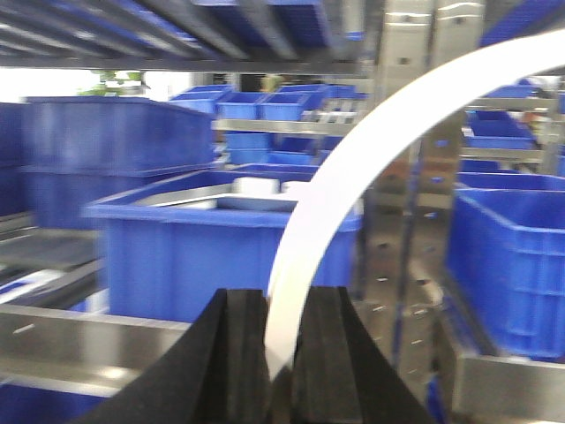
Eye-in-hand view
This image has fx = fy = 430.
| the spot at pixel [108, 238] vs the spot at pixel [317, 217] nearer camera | the spot at pixel [317, 217] |
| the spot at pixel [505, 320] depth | 54.6 centimetres |
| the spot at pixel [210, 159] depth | 117.5 centimetres |
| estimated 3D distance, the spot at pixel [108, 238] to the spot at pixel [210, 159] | 61.0 centimetres |
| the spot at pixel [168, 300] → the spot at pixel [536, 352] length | 46.2 centimetres |
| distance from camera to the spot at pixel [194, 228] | 56.0 centimetres |
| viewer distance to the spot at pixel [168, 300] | 58.5 centimetres |
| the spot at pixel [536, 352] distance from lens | 52.7 centimetres |
